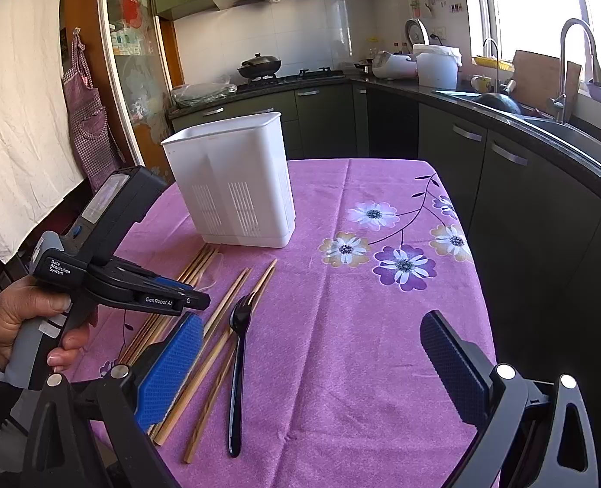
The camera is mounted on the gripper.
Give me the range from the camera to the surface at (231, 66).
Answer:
180.8 centimeters from the camera.
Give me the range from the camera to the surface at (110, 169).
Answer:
112.1 centimeters from the camera.
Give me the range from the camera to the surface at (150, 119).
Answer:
131.1 centimeters from the camera.
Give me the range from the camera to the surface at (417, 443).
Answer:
13.8 centimeters from the camera.
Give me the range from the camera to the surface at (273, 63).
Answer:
158.7 centimeters from the camera.
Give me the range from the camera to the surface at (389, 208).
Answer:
37.4 centimeters from the camera.
